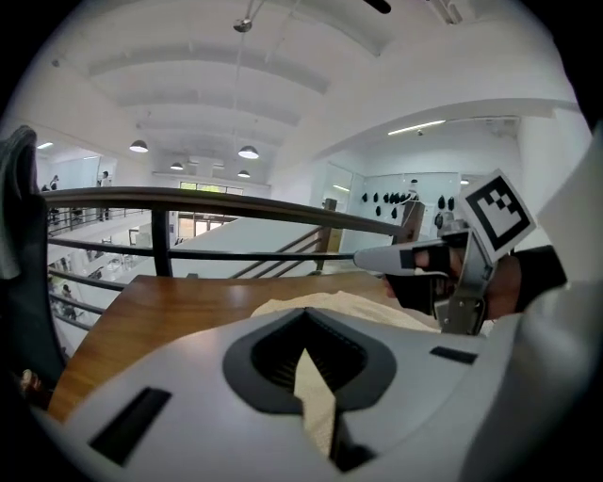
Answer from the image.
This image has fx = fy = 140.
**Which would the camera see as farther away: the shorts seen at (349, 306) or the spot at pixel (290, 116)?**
The spot at pixel (290, 116) is the farther one.

